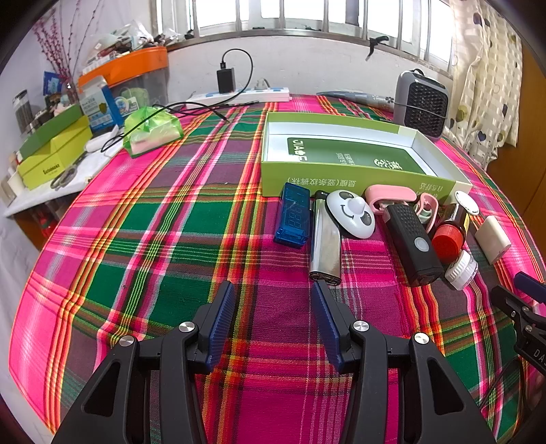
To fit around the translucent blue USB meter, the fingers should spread 2.3 cm.
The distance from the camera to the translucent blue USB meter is 14.9 cm.
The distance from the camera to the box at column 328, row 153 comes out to 23.9 cm.
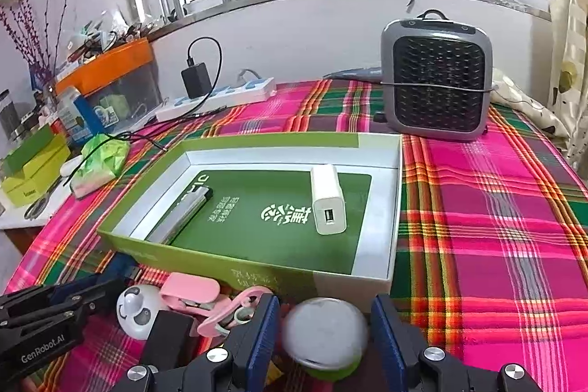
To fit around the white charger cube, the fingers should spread 1.9 cm.
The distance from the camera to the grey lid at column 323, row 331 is 11.1 cm.
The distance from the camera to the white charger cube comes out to 17.5 cm.
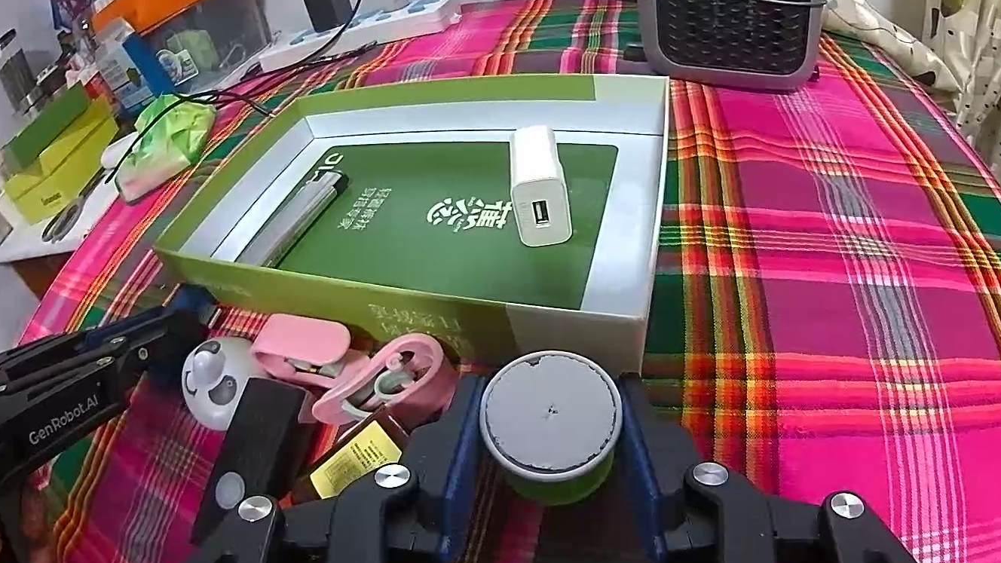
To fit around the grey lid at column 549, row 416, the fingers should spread 3.1 cm.
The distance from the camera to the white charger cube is 16.5 cm.
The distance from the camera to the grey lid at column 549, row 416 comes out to 10.5 cm.
